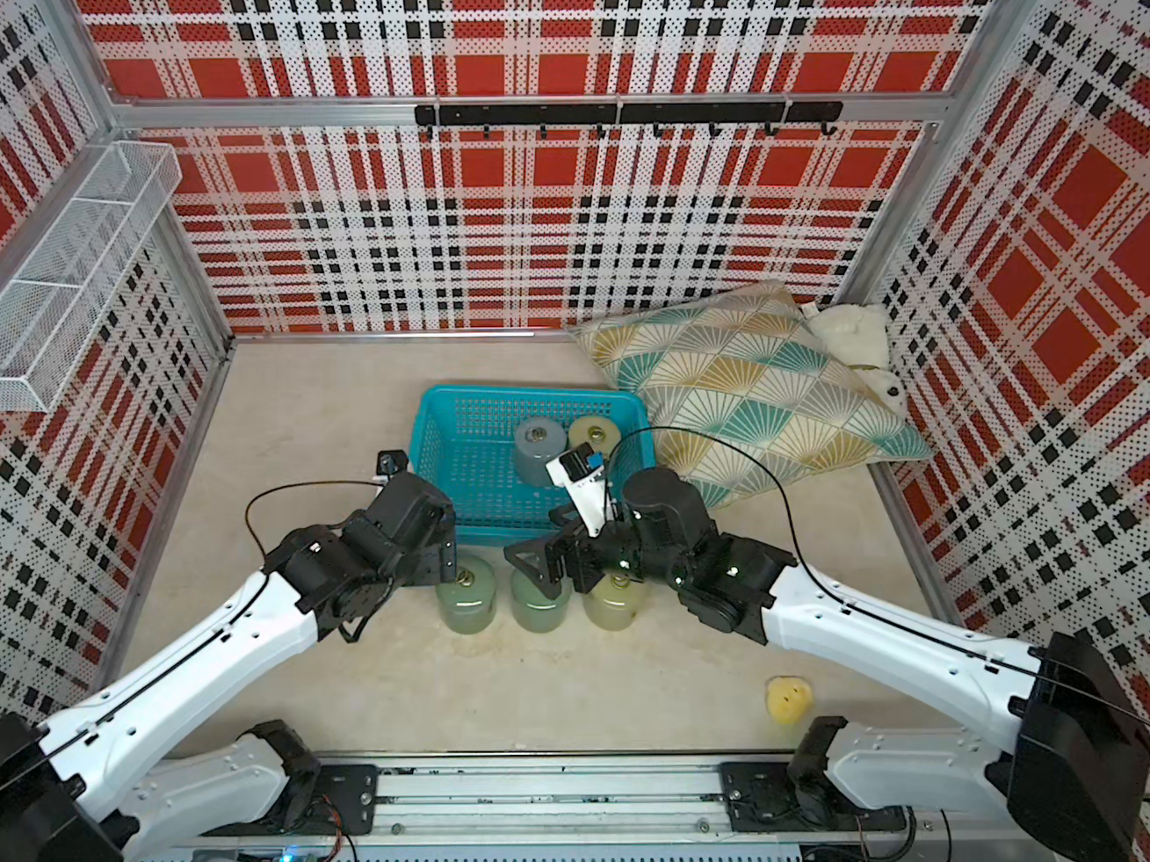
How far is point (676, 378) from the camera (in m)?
0.966
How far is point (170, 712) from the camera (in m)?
0.429
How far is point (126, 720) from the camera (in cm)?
42.5
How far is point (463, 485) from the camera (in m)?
1.040
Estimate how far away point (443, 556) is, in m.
0.715
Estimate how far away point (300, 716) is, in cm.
81.6
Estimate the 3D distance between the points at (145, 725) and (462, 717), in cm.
46.7
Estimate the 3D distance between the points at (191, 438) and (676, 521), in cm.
91.6
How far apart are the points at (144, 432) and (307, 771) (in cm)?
62.1
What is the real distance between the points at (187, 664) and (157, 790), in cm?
14.3
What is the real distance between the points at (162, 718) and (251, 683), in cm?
7.4
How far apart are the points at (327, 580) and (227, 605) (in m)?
0.075
